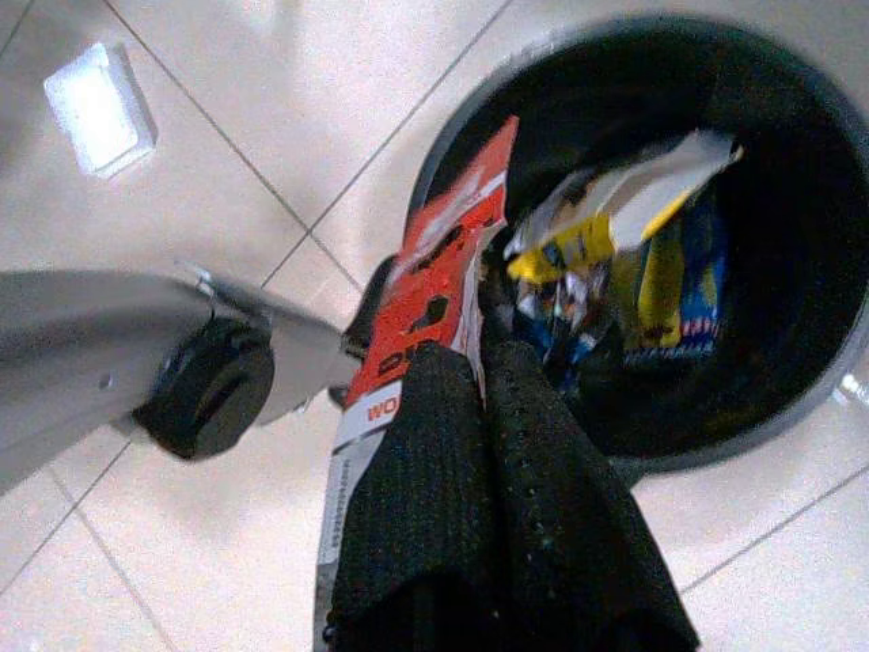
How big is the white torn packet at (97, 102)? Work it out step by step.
True size ≈ 15.3 cm
Endpoints: (76, 59), (127, 164)
Size in pixels = sqrt((127 - 76)^2 + (164 - 59)^2) = 117 px
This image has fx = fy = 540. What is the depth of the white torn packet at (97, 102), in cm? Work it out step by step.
Distance from the camera = focal length * true size / size in pixels = 540 * 15.3 / 117 = 70.6 cm
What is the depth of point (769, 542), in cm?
52.4
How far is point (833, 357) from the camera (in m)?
0.279
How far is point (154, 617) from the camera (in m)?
0.766
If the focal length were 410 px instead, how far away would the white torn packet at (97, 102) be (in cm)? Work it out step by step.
Distance from the camera = focal length * true size / size in pixels = 410 * 15.3 / 117 = 53.6 cm
